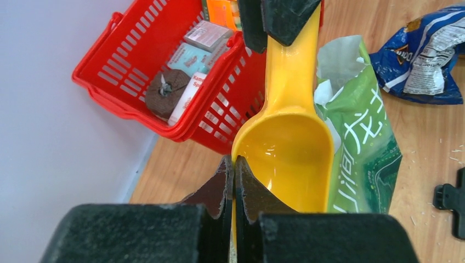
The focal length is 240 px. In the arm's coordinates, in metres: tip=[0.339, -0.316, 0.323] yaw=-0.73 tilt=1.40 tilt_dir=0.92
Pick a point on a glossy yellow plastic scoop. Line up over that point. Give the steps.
Glossy yellow plastic scoop: pixel (285, 159)
Spot straight below the gripper: (314, 224)
Gap right in the image ≈ 0.027 m (as if seen from straight overhead; perspective puts the point's pixel left of the landing spot)
Gap up in the image ≈ 0.004 m
Image right, in the arm's axes = (cos(yaw), sin(yaw)) = (cos(-0.73), sin(-0.73)) = (0.745, -0.667)
Image up, in the arm's axes = (-sin(yaw), cos(yaw)) = (0.667, 0.745)
Move = gap right × image right + gap up × image up = 0.027 × (0.745, -0.667) + 0.004 × (0.667, 0.745) = (0.023, -0.015) m
Target = tip + move = (0.339, -0.316) + (0.023, -0.015) = (0.362, -0.331) m
Distance to move = √(0.023² + (-0.015)²) = 0.027 m
Lined up before moving (within 0.02 m)? 0.027 ≥ 0.02, so no
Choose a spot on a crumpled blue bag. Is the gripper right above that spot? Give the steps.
Crumpled blue bag: pixel (421, 60)
Spot straight below the gripper: (314, 224)
Gap right in the image ≈ 0.200 m
Gap up in the image ≈ 0.208 m
Image right, in the arm's axes = (cos(yaw), sin(yaw)) = (cos(-0.73), sin(-0.73)) = (0.745, -0.667)
Image up, in the arm's axes = (-sin(yaw), cos(yaw)) = (0.667, 0.745)
Move = gap right × image right + gap up × image up = 0.200 × (0.745, -0.667) + 0.208 × (0.667, 0.745) = (0.288, 0.022) m
Target = tip + move = (0.339, -0.316) + (0.288, 0.022) = (0.627, -0.294) m
Distance to move = √(0.288² + 0.022²) = 0.289 m
Lined up (within 0.02 m)? 0.289 ≥ 0.02, so no
